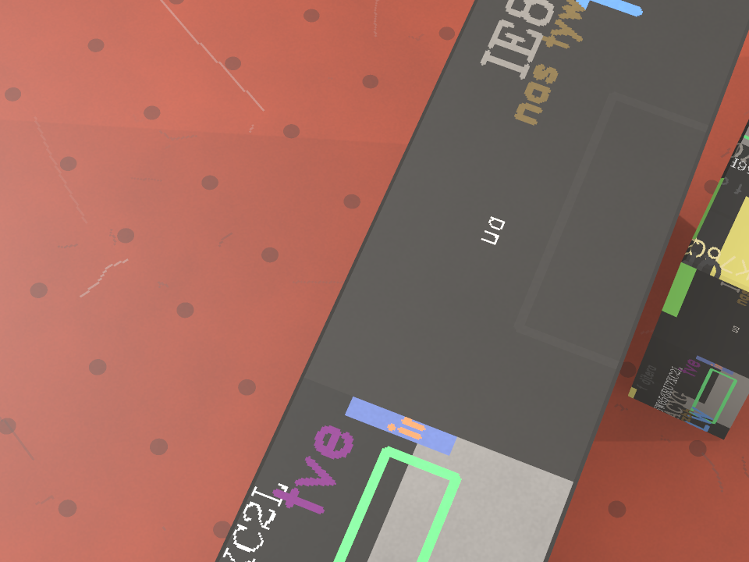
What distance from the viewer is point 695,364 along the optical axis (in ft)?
1.652

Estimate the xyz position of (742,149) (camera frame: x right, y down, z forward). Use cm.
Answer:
(9.1, -3.3, 47.9)

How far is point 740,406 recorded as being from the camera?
1.677ft

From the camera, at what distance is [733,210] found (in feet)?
1.544

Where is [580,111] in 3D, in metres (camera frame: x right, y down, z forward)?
(0.042, -0.034, 0.392)

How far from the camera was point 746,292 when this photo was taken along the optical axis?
462 millimetres

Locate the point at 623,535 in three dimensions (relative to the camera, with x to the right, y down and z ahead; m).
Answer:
(0.067, 0.068, 0.519)

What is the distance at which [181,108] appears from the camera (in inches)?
22.58

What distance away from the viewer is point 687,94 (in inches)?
15.53

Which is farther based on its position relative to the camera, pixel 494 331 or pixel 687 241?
pixel 687 241

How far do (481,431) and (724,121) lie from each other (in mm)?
249

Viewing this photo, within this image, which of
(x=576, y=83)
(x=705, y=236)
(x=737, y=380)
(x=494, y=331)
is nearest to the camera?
(x=494, y=331)

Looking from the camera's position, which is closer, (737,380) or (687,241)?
(737,380)

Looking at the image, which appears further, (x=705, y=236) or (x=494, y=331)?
(x=705, y=236)

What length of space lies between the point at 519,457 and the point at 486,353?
0.022 metres

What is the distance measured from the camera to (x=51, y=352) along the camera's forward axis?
0.536m

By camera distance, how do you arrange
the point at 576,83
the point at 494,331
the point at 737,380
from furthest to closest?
1. the point at 737,380
2. the point at 576,83
3. the point at 494,331

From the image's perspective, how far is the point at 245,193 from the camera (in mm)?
561

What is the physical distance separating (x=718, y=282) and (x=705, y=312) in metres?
0.016

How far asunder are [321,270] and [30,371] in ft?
0.285

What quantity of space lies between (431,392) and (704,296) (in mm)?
132

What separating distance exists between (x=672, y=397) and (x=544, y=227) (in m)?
0.159

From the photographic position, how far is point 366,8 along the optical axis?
593 mm
